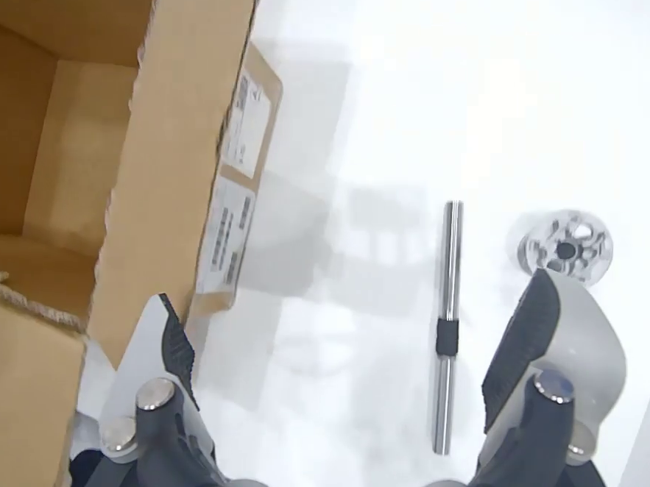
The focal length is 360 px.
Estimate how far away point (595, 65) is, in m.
0.300
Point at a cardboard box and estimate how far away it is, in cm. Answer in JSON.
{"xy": [73, 55], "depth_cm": 37.5}
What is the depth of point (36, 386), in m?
0.211
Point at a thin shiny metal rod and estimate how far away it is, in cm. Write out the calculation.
Pixel: (446, 346)
Edges: (442, 454), (452, 201)
Size in pixels = sqrt((452 - 442)^2 + (454 - 201)^2) = 253 px
Real size: about 22.1 cm
Depth = focal length * real size / size in pixels = 360 * 22.1 / 253 = 31.4 cm
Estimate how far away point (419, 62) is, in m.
0.330
